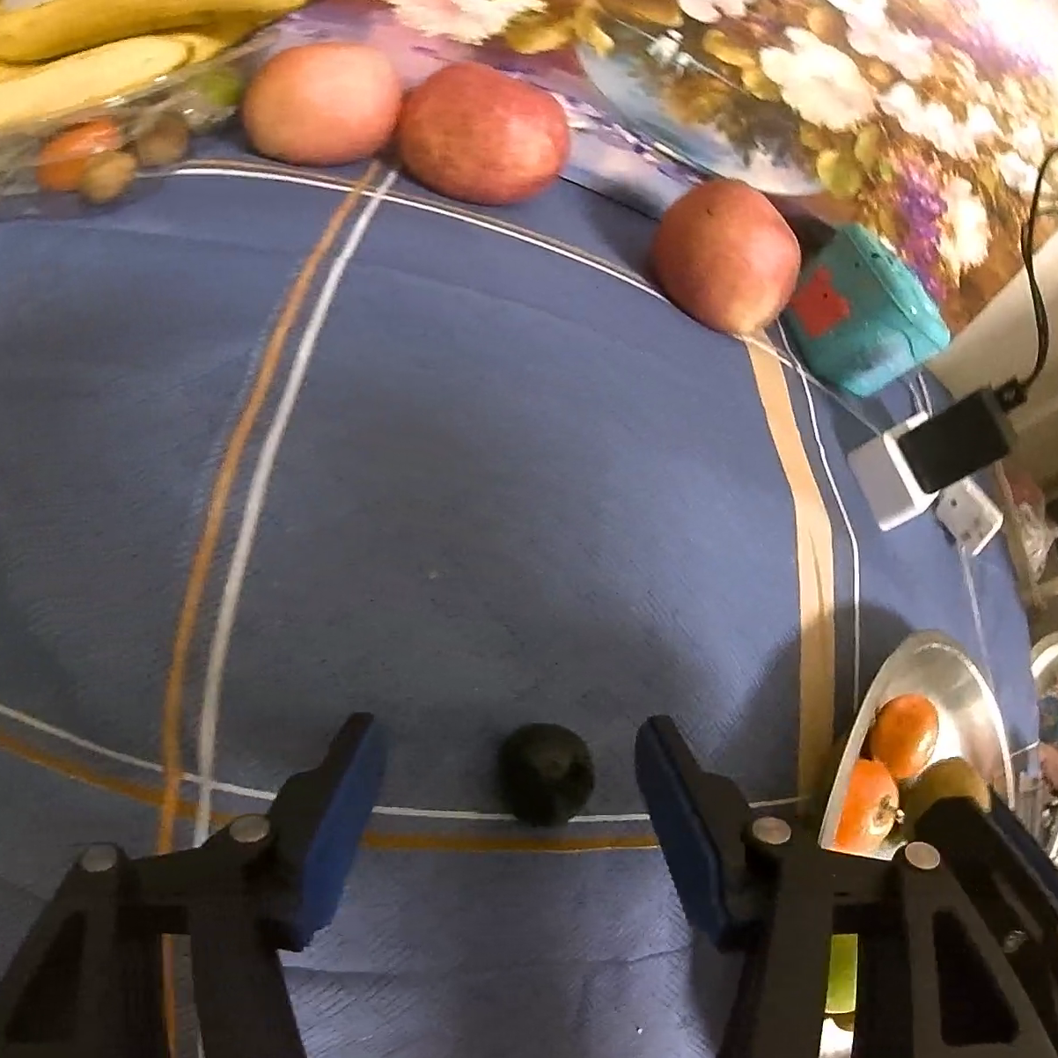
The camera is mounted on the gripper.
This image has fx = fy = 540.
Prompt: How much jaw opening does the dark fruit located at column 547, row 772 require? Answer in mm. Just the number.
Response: 24

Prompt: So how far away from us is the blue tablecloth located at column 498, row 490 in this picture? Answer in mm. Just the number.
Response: 157

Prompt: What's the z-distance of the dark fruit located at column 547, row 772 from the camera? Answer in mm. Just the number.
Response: 118

